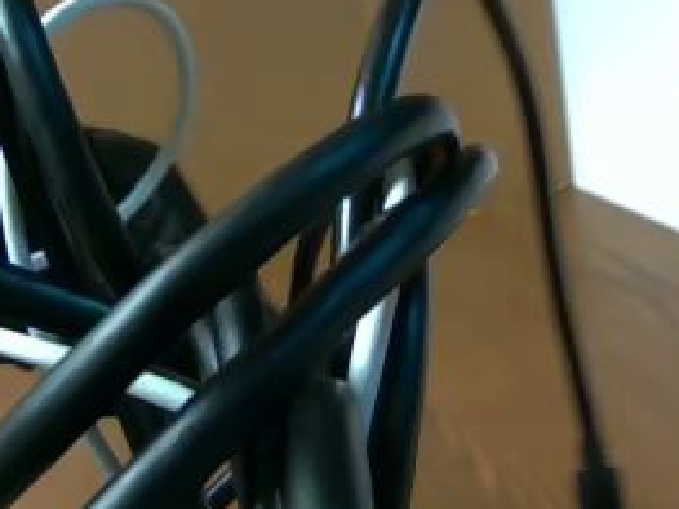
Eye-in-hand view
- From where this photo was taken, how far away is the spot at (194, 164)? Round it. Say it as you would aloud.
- Ninety-six centimetres
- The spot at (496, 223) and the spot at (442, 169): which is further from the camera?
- The spot at (496, 223)
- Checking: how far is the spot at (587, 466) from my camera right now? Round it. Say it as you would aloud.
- Fifty-six centimetres
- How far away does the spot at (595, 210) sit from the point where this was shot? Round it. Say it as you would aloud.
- Ninety-nine centimetres
